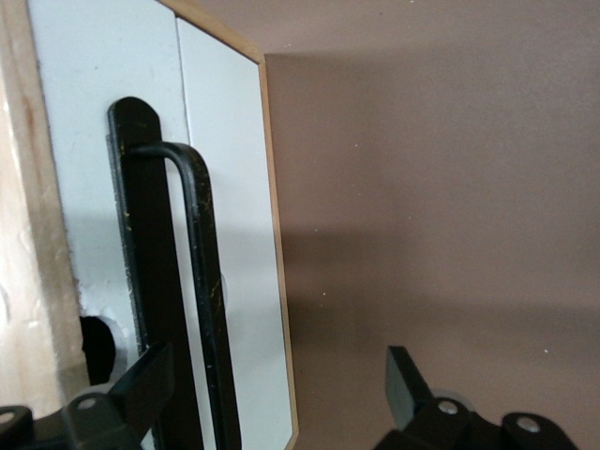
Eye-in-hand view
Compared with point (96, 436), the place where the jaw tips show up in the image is higher.
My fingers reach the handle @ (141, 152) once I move 60 millimetres to the left, 96 millimetres up and 1 millimetre forward.
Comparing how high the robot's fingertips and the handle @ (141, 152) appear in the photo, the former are lower.
